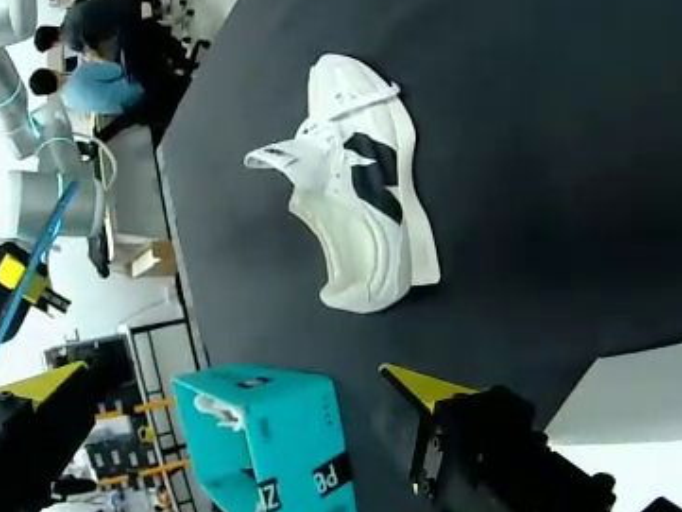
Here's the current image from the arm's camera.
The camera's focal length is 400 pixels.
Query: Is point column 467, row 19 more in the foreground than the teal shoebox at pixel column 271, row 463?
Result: Yes
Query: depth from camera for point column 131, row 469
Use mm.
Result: 2357 mm
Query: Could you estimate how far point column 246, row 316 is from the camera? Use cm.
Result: 80.4 cm
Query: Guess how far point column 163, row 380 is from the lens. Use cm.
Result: 310.8 cm
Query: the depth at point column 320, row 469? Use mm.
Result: 556 mm
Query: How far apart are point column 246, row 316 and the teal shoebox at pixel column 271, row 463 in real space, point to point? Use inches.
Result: 14.1 in
